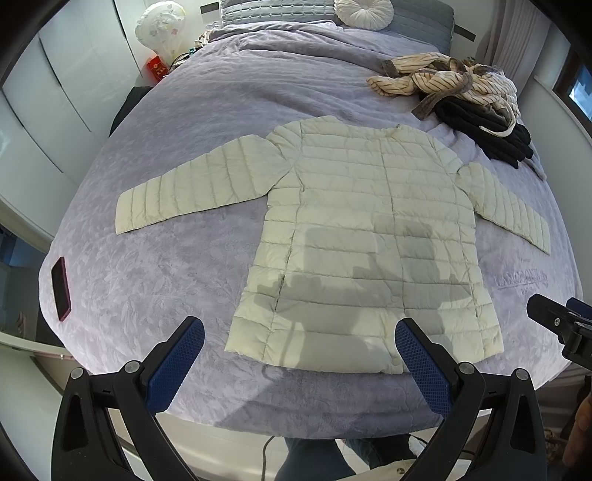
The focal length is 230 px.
Prompt: Could you estimate how far the cream quilted puffer jacket @ x=363, y=237 is from the camera, in cm? Number only.
Response: 34.1

Prompt: Let me know the depth of the surface at x=200, y=358. In cm, please. Number only.
Response: 28.8

Prompt: How far do you reckon the cream quilted puffer jacket @ x=363, y=237 is from the lavender bedspread @ x=155, y=281, in cm? Number only.
Response: 36.0

Prompt: How far does the camera sit from the lavender bedspread @ x=155, y=281, in cm? Number only.
Response: 34.5

Prompt: For this image, is the camera closer to the surface at x=344, y=83 or not, when compared with the surface at x=488, y=196? True or false?
Response: False

